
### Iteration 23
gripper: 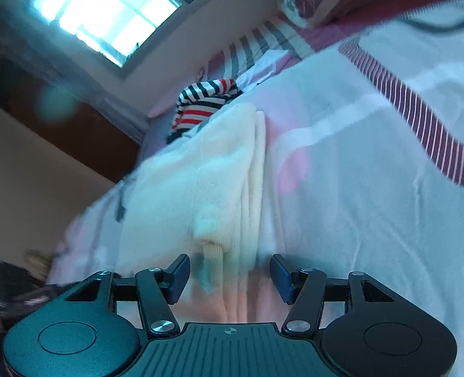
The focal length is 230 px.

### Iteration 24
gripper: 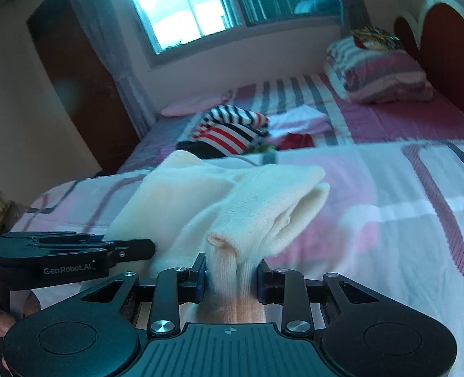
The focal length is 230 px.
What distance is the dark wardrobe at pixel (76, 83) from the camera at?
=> 169.8 cm
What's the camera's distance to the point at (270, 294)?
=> 9.1 cm
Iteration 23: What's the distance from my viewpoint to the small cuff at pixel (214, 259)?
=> 13.2 cm
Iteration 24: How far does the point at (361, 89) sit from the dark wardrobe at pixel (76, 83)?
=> 233.0 cm
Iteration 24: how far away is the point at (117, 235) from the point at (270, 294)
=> 13.1 cm
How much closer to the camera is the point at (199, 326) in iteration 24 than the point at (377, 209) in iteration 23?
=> 6.6 cm
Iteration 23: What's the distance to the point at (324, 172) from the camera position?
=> 16.0 cm
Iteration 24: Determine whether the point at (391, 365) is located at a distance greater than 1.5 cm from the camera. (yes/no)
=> yes
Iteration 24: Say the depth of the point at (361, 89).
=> 92.3 cm
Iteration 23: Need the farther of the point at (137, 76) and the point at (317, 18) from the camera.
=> the point at (137, 76)
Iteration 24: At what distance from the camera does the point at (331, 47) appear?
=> 120.6 cm
